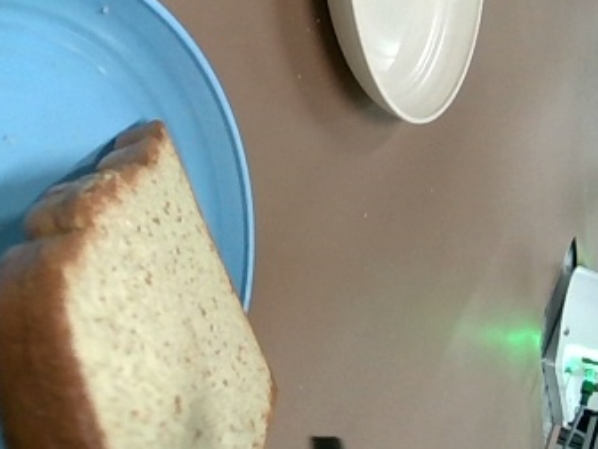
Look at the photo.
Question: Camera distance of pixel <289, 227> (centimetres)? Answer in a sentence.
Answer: The scene depth at pixel <289, 227> is 35.7 centimetres.

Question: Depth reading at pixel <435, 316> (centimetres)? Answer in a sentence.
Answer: The camera is separated from pixel <435, 316> by 55.5 centimetres.

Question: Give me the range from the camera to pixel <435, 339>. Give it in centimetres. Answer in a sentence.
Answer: The estimated depth of pixel <435, 339> from the camera is 56.1 centimetres.

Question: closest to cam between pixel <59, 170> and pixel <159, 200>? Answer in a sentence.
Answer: Of the two, pixel <59, 170> and pixel <159, 200>, the one nearest the camera is pixel <159, 200>.

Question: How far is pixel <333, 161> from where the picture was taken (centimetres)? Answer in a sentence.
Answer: As far as I can tell, pixel <333, 161> is 38.8 centimetres from the camera.

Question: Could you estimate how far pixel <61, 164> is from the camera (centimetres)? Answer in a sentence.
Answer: The scene depth at pixel <61, 164> is 22.0 centimetres.

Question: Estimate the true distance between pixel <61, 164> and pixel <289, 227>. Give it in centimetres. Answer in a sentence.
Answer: distance from pixel <61, 164> to pixel <289, 227> is roughly 15.7 centimetres

